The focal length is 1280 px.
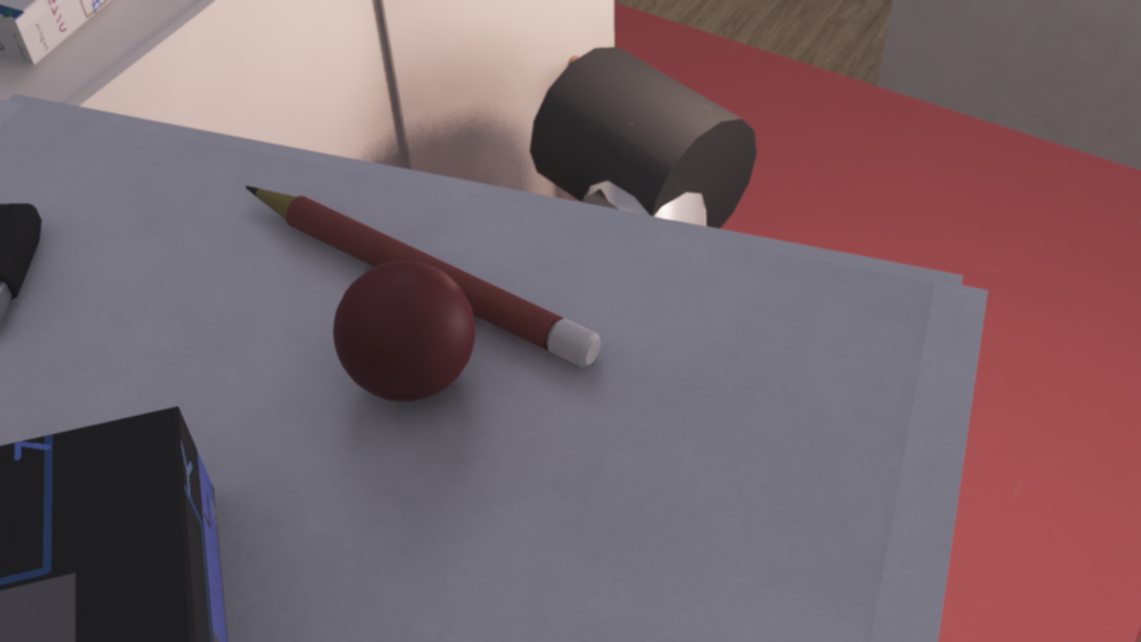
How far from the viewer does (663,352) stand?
0.263 meters

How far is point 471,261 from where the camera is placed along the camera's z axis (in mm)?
282

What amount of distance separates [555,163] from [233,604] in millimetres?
526

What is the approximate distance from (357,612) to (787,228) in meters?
0.940

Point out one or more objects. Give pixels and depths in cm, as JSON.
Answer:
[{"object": "ball", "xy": [404, 331], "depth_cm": 23.7}]

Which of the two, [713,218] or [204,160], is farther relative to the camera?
[713,218]

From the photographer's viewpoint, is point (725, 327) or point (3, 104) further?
point (3, 104)

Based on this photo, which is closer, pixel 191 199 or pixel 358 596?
pixel 358 596

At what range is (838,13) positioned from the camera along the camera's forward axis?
9.057 ft

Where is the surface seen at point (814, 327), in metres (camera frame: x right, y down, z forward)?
(0.051, 0.001, 0.266)

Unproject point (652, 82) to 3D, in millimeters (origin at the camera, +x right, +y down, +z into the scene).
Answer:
(45, -133, 713)

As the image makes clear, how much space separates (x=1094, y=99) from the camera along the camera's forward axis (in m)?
2.224

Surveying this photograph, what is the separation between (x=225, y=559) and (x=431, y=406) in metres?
0.049

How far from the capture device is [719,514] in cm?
23.6

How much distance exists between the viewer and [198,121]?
68.7 centimetres

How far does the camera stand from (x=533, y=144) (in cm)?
73.9

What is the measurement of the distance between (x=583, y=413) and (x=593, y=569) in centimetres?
3.5

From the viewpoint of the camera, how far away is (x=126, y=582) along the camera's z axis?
20.0 centimetres
